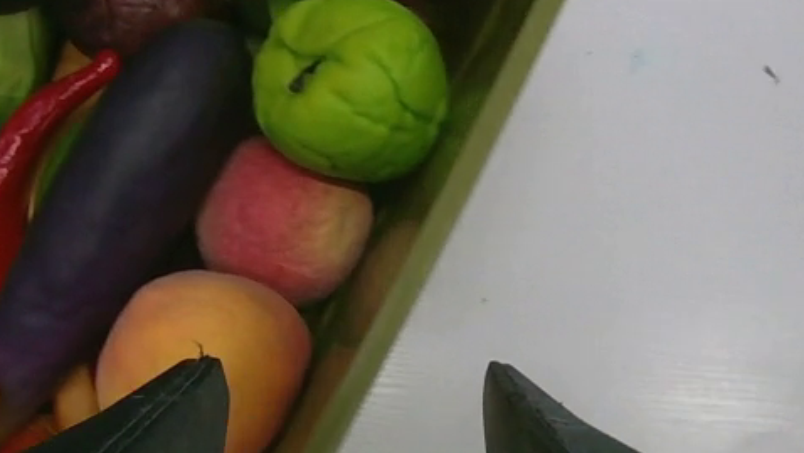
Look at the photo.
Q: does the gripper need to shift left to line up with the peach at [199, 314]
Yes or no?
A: Yes
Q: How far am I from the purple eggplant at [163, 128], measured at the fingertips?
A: It's 135 millimetres.
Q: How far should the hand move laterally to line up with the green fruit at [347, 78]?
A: It's 5 millimetres to the left.
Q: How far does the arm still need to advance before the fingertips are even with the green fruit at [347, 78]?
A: 117 millimetres ahead.
